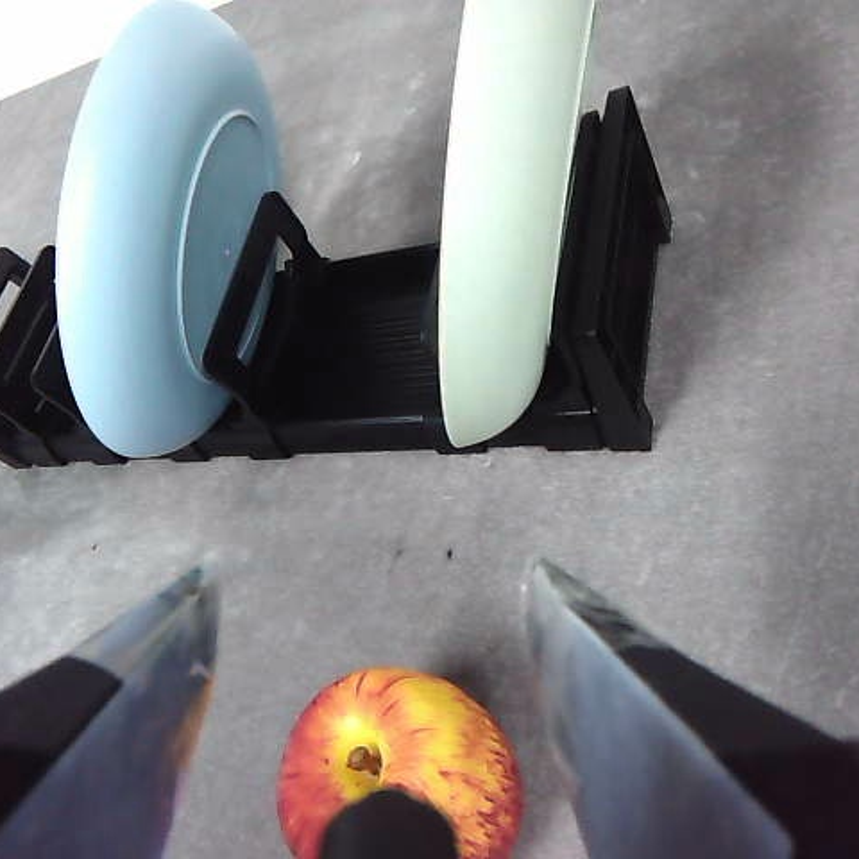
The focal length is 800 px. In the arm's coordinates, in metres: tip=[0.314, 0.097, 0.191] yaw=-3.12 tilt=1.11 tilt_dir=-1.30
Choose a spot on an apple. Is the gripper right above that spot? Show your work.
Apple: pixel (383, 729)
Where the gripper would land: (617, 827)
Gap right in the picture: about -0.053 m
Gap up in the picture: about 0.019 m
Picture right, in the arm's axes = (cos(yaw), sin(yaw)) = (cos(-3.12), sin(-3.12)) = (-1.000, -0.022)
Picture up, in the arm's axes = (-sin(yaw), cos(yaw)) = (0.022, -1.000)
Move = gap right * picture right + gap up * picture up = -0.053 * (-1.000, -0.022) + 0.019 * (0.022, -1.000) = (0.053, -0.018) m
New position = tip + move = (0.314, 0.097) + (0.053, -0.018) = (0.367, 0.079) m
Distance to move = sqrt(0.053^2 + (-0.018)^2) = 0.056 m
Lined up (within 0.02 m)? 0.056 >= 0.02, so no
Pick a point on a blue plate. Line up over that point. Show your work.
Blue plate: pixel (172, 156)
Where the gripper would land: (617, 827)
Gap right in the picture: about -0.086 m
Gap up in the picture: about 0.196 m
Picture right, in the arm's axes = (cos(yaw), sin(yaw)) = (cos(-3.12), sin(-3.12)) = (-1.000, -0.022)
Picture up, in the arm's axes = (-sin(yaw), cos(yaw)) = (0.022, -1.000)
Move = gap right * picture right + gap up * picture up = -0.086 * (-1.000, -0.022) + 0.196 * (0.022, -1.000) = (0.090, -0.194) m
New position = tip + move = (0.314, 0.097) + (0.090, -0.194) = (0.404, -0.097) m
Distance to move = sqrt(0.090^2 + (-0.194)^2) = 0.214 m
Lined up already (within 0.02 m)? 0.214 >= 0.02, so no
